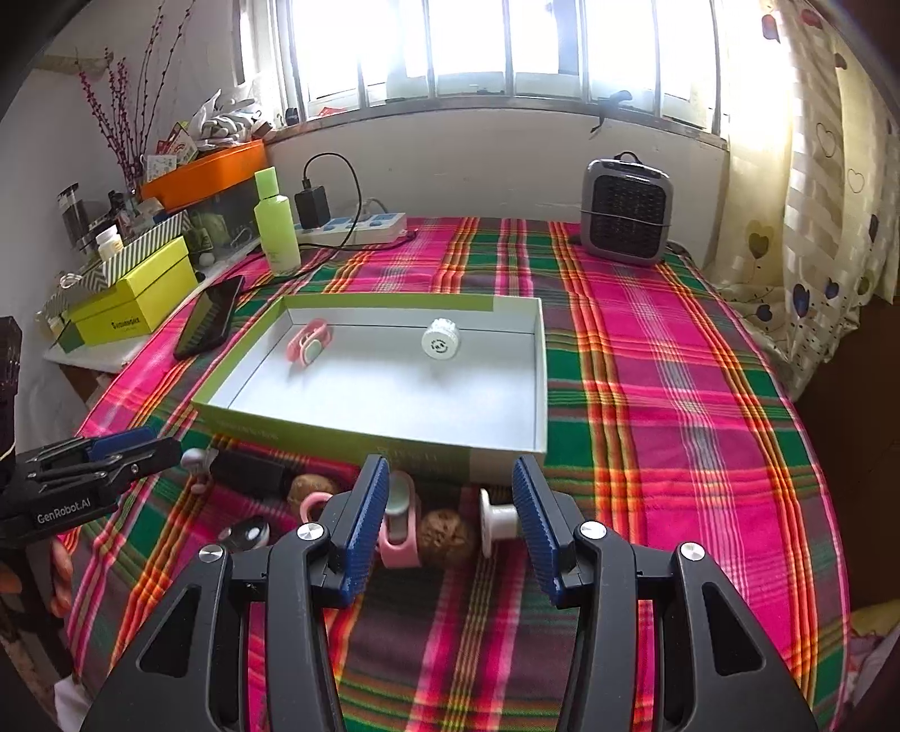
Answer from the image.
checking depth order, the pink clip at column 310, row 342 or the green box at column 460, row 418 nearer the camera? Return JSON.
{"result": "green box"}
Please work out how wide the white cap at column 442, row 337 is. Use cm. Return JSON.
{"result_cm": 2.8}
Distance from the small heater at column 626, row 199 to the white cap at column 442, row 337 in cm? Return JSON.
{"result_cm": 30.2}
